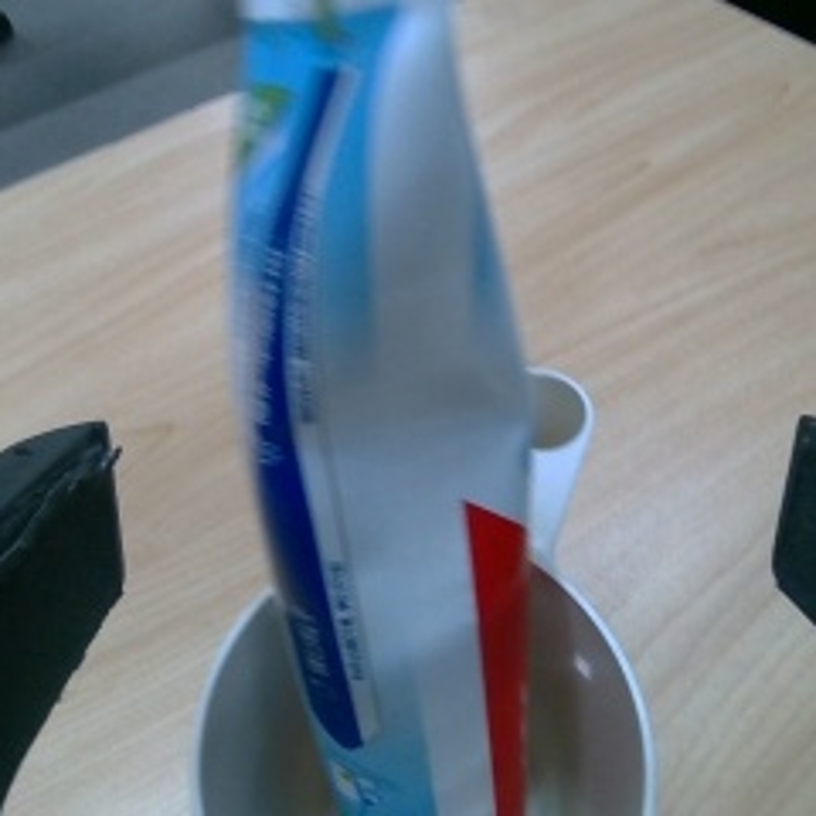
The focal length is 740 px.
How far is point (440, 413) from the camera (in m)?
0.107
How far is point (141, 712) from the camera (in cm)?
22.2
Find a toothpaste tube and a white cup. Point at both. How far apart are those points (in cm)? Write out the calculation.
Toothpaste tube: pixel (382, 389), depth ≈ 10.3 cm
White cup: pixel (613, 756), depth ≈ 13.6 cm
Gap in the image plane ≈ 8.0 cm
Depth gap = 13.6 - 10.3 = 3.3 cm
Total distance = √(gap in the image plane² + depth gap²) = √(8.0² + 3.3²) = 8.7 cm
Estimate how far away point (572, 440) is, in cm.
14.9
